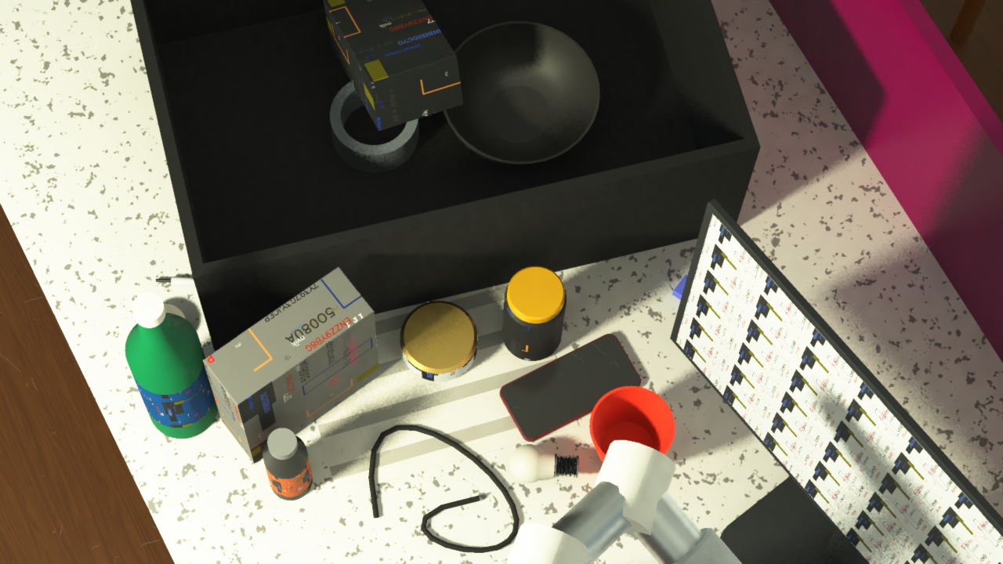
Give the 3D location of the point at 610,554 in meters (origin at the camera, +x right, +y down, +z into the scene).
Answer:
(0.116, 0.291, 2.306)

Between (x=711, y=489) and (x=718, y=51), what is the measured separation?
1.546 feet

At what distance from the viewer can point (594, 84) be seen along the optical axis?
8.032 ft

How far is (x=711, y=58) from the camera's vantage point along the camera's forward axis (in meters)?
2.31

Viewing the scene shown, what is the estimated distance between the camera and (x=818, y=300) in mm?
2420

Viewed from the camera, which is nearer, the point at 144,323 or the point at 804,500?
the point at 144,323

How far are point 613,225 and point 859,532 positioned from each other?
0.43m

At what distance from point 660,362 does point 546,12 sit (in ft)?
1.48

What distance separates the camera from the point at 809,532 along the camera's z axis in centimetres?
231.0

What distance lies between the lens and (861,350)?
239.9 cm

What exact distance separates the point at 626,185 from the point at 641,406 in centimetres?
24.7

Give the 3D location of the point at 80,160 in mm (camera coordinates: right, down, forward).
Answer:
(-480, -139, 2462)

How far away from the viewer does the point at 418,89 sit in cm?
236.1

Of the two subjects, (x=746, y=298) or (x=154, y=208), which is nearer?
(x=746, y=298)

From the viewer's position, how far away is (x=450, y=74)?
236.5cm

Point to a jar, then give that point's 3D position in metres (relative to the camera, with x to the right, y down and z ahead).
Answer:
[534, 313], at (0.034, 0.033, 2.266)

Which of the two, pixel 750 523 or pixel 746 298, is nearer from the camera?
pixel 746 298

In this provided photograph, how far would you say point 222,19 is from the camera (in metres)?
2.50
